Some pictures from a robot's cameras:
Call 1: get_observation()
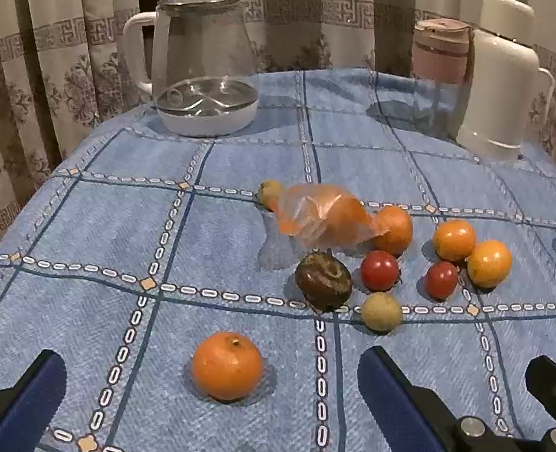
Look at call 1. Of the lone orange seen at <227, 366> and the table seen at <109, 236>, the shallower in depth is the lone orange.
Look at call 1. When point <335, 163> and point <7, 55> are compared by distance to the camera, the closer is point <335, 163>.
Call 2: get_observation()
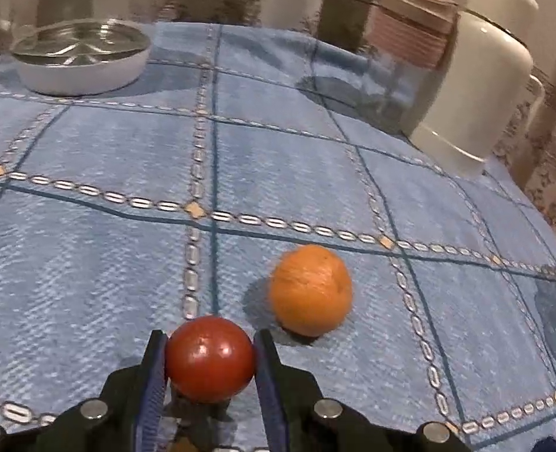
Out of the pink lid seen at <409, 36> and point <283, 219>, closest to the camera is point <283, 219>.
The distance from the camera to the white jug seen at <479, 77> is thirty-four centimetres.
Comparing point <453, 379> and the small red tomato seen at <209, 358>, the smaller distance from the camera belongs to the small red tomato seen at <209, 358>.
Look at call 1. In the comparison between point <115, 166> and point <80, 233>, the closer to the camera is point <80, 233>.
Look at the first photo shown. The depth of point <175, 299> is twenty-five centimetres.
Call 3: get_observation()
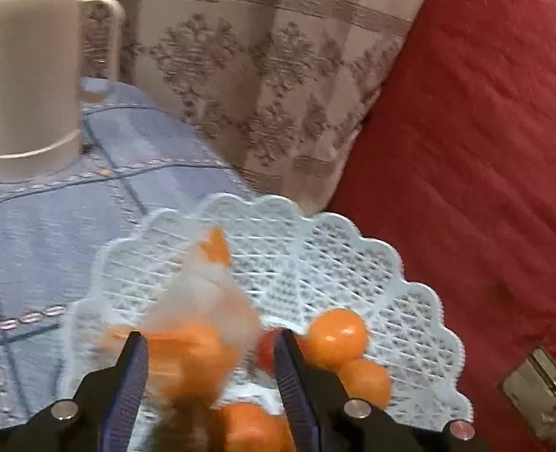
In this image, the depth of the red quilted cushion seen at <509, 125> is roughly seventy-two centimetres.
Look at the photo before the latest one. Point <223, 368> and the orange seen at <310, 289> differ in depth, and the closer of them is point <223, 368>.
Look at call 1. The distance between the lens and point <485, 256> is twenty-six centimetres.
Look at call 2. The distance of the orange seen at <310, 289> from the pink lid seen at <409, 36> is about thirty-two centimetres.
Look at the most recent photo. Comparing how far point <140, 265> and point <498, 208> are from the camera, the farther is point <498, 208>.
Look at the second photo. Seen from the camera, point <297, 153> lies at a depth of twenty-eight centimetres.
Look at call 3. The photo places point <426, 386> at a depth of nineteen centimetres.
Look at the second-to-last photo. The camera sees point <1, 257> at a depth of thirteen centimetres.
